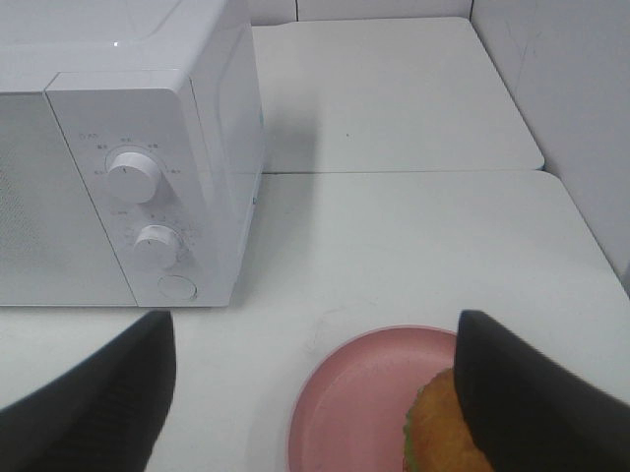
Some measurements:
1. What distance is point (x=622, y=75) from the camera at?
Its depth is about 19.8 inches.
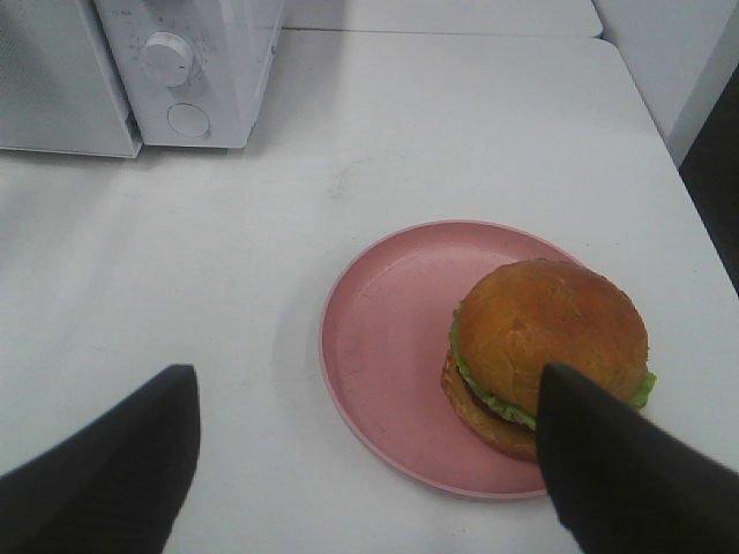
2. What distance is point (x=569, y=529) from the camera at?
Its depth is about 4.1 inches.
